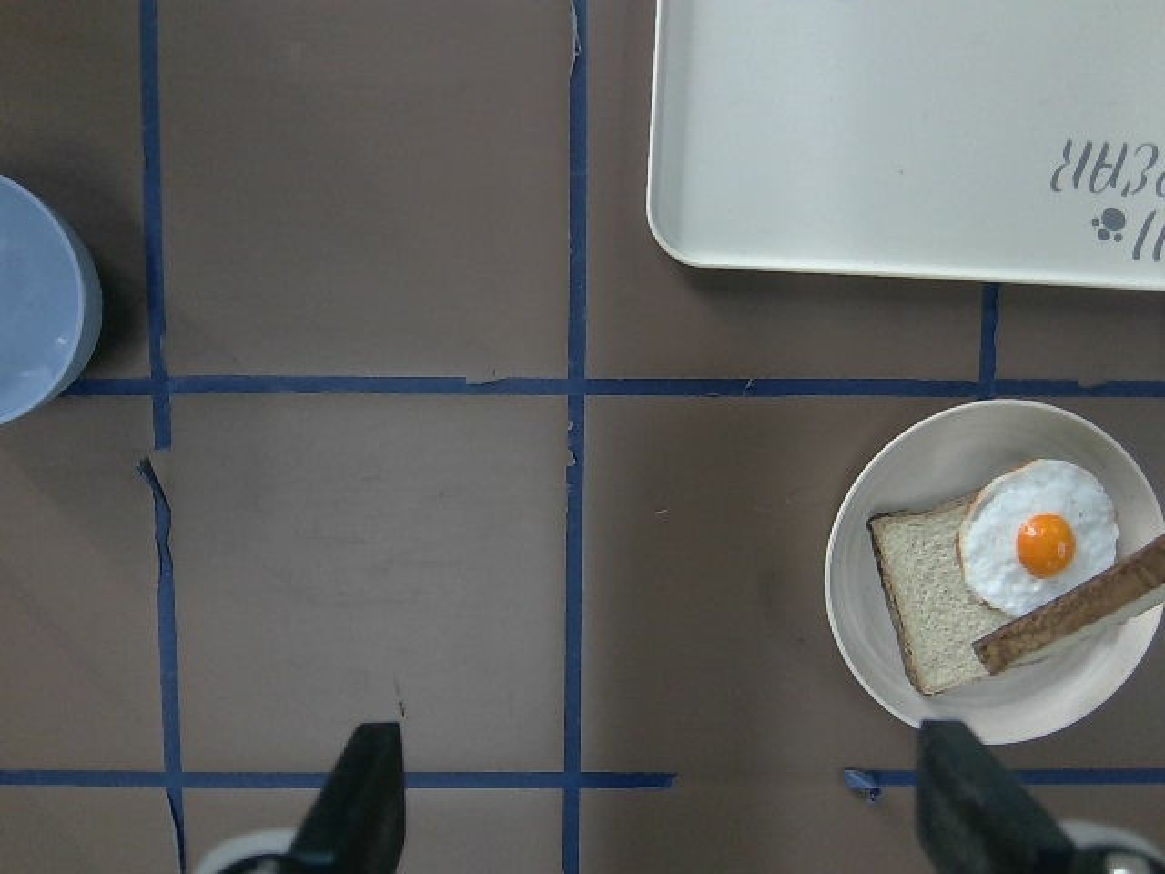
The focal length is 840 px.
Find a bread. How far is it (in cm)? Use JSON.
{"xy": [1131, 587], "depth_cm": 42.7}
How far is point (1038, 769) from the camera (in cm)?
51.7
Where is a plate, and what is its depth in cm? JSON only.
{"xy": [940, 459], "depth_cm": 48.8}
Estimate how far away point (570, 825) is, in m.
0.514
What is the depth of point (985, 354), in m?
0.494
